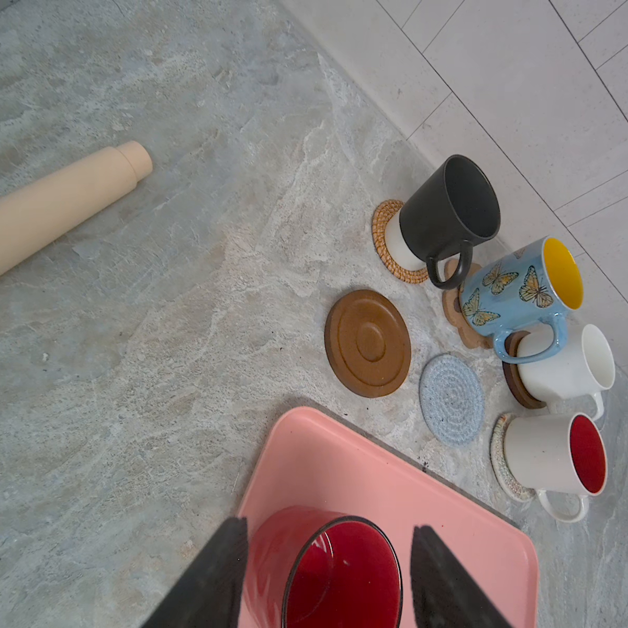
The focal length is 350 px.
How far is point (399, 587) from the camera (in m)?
0.24
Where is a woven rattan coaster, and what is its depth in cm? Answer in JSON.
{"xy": [385, 212], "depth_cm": 44.5}
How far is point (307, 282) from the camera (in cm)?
36.6
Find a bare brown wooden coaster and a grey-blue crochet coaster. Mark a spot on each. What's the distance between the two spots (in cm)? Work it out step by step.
Bare brown wooden coaster: at (368, 345), depth ≈ 38.1 cm
Grey-blue crochet coaster: at (452, 400), depth ≈ 42.7 cm
Gap across the image ≈ 12.4 cm
Depth gap = 42.7 - 38.1 = 4.6 cm
Distance = sqrt(gap across the image^2 + depth gap^2) = sqrt(12.4^2 + 4.6^2) = 13.2 cm
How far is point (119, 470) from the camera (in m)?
0.25
